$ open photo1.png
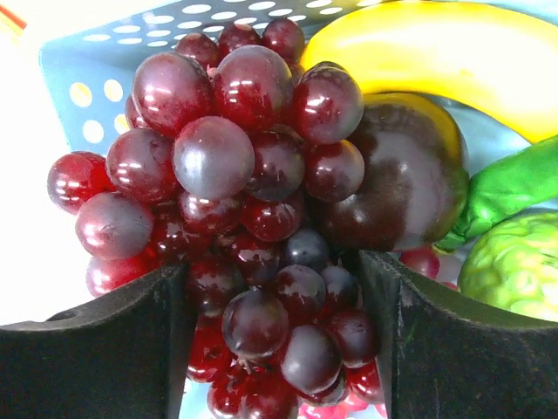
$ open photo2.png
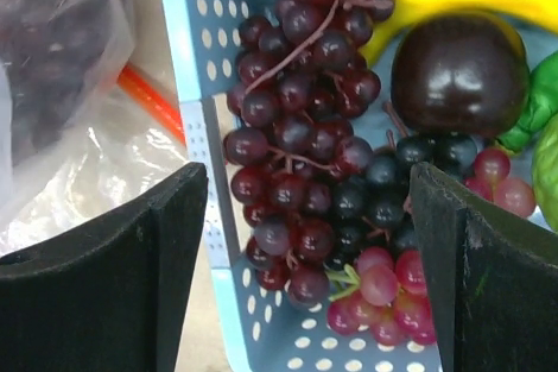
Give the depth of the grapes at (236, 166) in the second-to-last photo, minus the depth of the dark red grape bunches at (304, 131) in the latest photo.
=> -13.1 cm
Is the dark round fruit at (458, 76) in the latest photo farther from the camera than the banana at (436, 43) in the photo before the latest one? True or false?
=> true
